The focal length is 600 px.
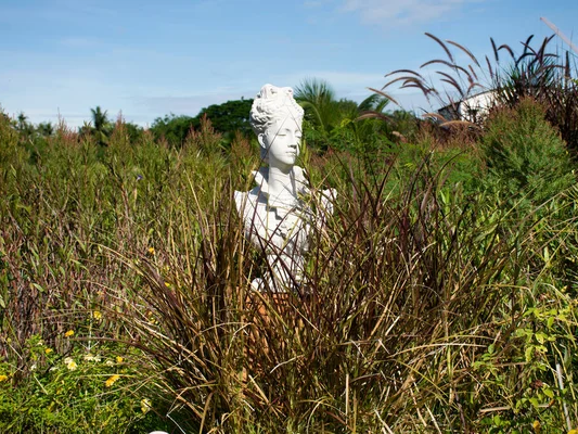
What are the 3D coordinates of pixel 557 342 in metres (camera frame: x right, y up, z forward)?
(1.44, -0.67, 3.24)

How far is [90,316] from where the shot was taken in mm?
3448

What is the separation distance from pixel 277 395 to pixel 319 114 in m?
14.5

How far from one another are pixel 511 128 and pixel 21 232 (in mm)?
4428

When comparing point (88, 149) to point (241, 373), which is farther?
point (88, 149)

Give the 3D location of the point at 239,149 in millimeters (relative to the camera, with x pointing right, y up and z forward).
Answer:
(-659, 895, 7986)

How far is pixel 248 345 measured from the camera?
8.16ft

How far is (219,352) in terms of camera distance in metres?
2.36

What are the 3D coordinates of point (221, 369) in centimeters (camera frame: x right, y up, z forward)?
(-26, -58, 230)

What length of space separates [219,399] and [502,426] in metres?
1.09

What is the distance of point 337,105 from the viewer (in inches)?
694

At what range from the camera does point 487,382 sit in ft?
7.60

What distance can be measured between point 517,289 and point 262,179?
179 cm

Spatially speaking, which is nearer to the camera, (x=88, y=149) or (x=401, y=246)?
(x=401, y=246)

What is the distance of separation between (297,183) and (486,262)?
1.72m

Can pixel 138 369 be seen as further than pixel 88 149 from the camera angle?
No

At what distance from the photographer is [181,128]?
27670 millimetres

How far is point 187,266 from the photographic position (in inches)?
117

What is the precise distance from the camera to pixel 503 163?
223 inches

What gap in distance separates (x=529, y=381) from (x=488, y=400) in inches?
7.9

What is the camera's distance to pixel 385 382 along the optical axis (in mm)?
2356
